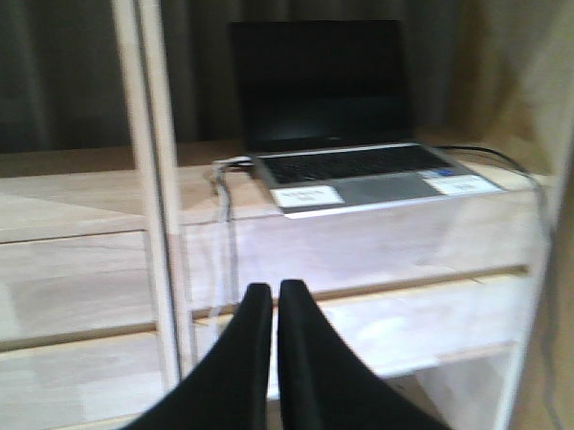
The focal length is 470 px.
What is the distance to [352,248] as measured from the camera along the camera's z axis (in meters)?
0.649

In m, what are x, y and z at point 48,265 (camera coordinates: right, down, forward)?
(-0.293, 0.062, 0.583)

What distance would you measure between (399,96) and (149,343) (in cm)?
57.9

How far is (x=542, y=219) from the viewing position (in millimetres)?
709

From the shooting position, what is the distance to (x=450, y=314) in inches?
29.17

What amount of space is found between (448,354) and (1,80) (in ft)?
2.728

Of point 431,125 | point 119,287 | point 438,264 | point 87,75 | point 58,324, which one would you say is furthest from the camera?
point 431,125

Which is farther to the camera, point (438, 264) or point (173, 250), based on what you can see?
point (438, 264)

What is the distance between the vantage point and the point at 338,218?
0.620m

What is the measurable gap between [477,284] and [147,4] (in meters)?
0.595

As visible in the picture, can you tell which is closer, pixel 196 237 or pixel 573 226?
pixel 196 237

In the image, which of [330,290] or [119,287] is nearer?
[119,287]

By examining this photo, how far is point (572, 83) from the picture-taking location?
2.021 ft

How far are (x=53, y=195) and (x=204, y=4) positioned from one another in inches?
19.04

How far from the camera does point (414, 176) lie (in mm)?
654

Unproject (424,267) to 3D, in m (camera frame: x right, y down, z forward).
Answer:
(0.197, 0.075, 0.695)

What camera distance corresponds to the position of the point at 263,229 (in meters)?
0.596

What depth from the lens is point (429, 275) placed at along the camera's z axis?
0.703m

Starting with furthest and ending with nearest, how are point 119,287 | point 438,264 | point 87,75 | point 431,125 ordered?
1. point 431,125
2. point 87,75
3. point 438,264
4. point 119,287

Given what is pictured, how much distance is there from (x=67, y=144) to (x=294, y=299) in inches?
32.58

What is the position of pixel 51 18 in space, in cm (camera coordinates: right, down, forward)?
(-41.4, -34.6, 81.7)

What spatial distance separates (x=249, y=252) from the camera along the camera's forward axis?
608 mm

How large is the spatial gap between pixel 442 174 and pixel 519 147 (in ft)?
0.521
